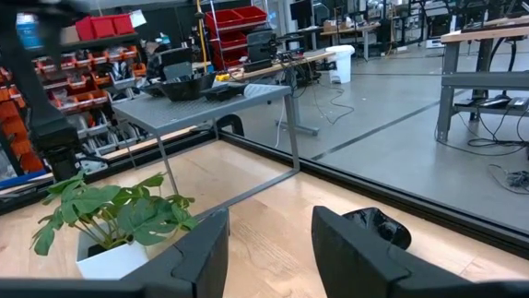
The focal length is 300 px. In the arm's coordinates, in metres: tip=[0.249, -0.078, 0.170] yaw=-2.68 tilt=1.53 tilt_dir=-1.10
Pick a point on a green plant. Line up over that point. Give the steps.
Green plant: pixel (142, 216)
Spot straight below the gripper: below the picture
Error right in the picture ≈ -0.127 m
Error up in the picture ≈ 0.164 m
Picture right, in the arm's axes = (cos(yaw), sin(yaw)) = (cos(-2.68), sin(-2.68)) = (-0.895, -0.445)
Picture up, in the arm's axes = (-sin(yaw), cos(yaw)) = (0.445, -0.895)
Move = error right × picture right + error up × picture up = -0.127 × (-0.895, -0.445) + 0.164 × (0.445, -0.895) = (0.187, -0.090) m
New position = tip + move = (0.249, -0.078) + (0.187, -0.090) = (0.436, -0.168) m
Distance to move = √(0.187² + (-0.090)²) = 0.208 m
Lined up already (within 0.02 m)? 0.208 ≥ 0.02, so no
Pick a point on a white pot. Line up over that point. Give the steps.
White pot: pixel (111, 264)
Spot straight below the gripper: below the picture
Error right in the picture ≈ -0.181 m
Error up in the picture ≈ 0.165 m
Picture right, in the arm's axes = (cos(yaw), sin(yaw)) = (cos(-2.68), sin(-2.68)) = (-0.895, -0.445)
Picture up, in the arm's axes = (-sin(yaw), cos(yaw)) = (0.445, -0.895)
Move = error right × picture right + error up × picture up = -0.181 × (-0.895, -0.445) + 0.165 × (0.445, -0.895) = (0.235, -0.067) m
New position = tip + move = (0.249, -0.078) + (0.235, -0.067) = (0.484, -0.145) m
Distance to move = √(0.235² + (-0.067)²) = 0.244 m
Lined up already (within 0.02 m)? 0.244 ≥ 0.02, so no
